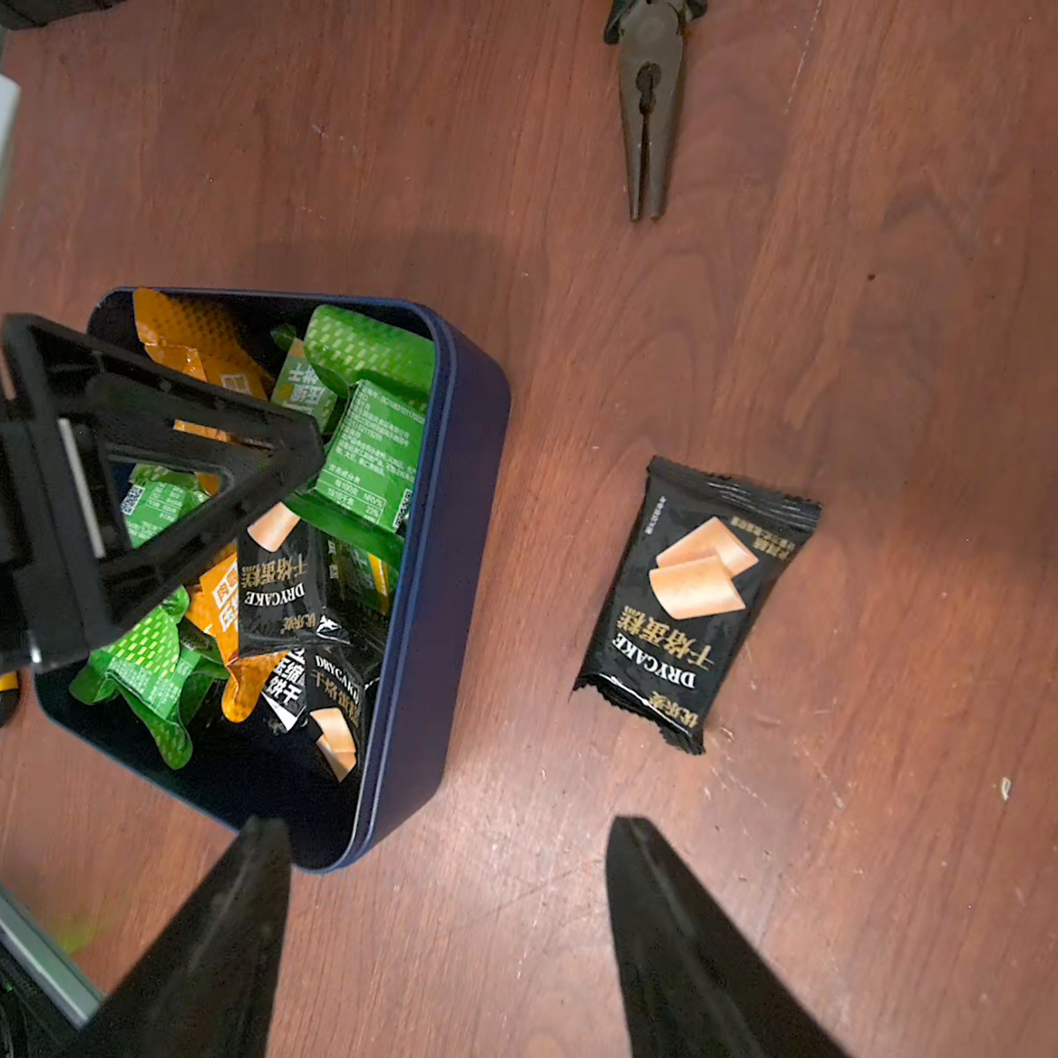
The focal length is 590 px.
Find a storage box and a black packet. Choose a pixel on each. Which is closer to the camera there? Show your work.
Storage box: pixel (311, 809), depth ≈ 23.8 cm
Black packet: pixel (658, 659), depth ≈ 19.6 cm
Comparison: 19.6 < 23.8
Closer: black packet
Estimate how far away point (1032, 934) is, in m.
0.164
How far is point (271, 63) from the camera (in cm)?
30.7
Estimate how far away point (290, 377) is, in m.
0.257
